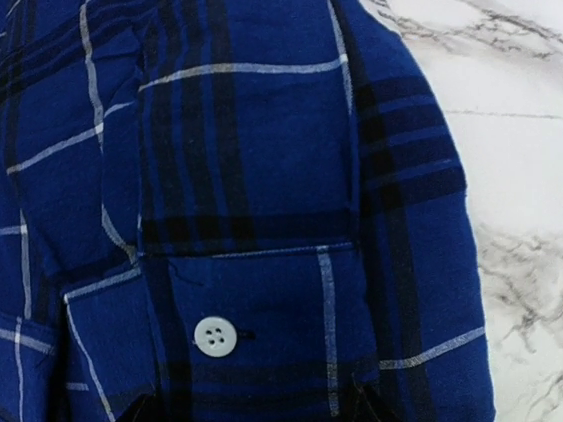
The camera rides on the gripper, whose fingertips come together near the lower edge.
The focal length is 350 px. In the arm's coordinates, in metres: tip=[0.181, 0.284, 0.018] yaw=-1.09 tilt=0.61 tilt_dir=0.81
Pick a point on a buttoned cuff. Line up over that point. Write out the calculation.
Buttoned cuff: pixel (254, 340)
Spot straight below the gripper: (249, 411)
Offset right in the picture ≈ 0.003 m
Offset up in the picture ≈ 0.023 m
Picture right, in the arm's axes = (cos(yaw), sin(yaw)) = (cos(-1.09), sin(-1.09)) = (0.462, -0.887)
Picture up, in the arm's axes = (-sin(yaw), cos(yaw)) = (0.887, 0.462)
Move = offset right × picture right + offset up × picture up = 0.003 × (0.462, -0.887) + 0.023 × (0.887, 0.462) = (0.022, 0.008) m
Target = tip + move = (0.181, 0.284) + (0.022, 0.008) = (0.203, 0.292) m
Distance to move = √(0.022² + 0.008²) = 0.023 m
Lined up already (within 0.02 m)? 0.023 ≥ 0.02, so no
